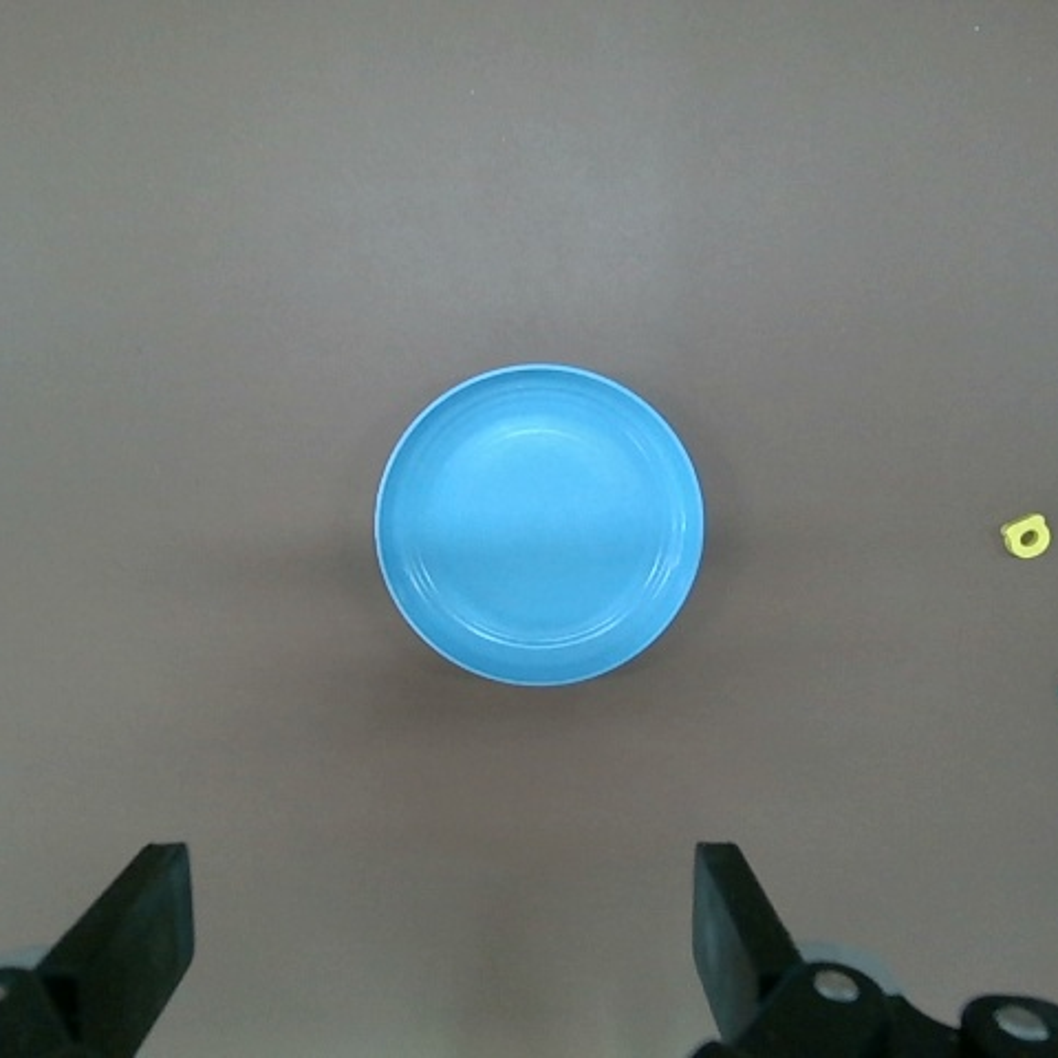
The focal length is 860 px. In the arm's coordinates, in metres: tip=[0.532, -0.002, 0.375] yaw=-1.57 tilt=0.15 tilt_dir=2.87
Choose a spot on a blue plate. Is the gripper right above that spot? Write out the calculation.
Blue plate: at (538, 516)
Where the gripper would land: (505, 499)
Error right in the image ≈ 0.020 m
Error up in the image ≈ -0.012 m
Image right, in the arm's axes = (cos(yaw), sin(yaw)) = (cos(-1.57), sin(-1.57)) = (0.001, -1.000)
Image up, in the arm's axes = (-sin(yaw), cos(yaw)) = (1.000, 0.001)
Move = error right · image right + error up · image up = 0.020 · (0.001, -1.000) + (-0.012) · (1.000, 0.001) = (-0.012, -0.020) m
New position = tip + move = (0.532, -0.002) + (-0.012, -0.020) = (0.520, -0.022) m
Distance to move = √((-0.012)² + (-0.020)²) = 0.023 m
Lined up (within 0.02 m)? 0.023 ≥ 0.02, so no
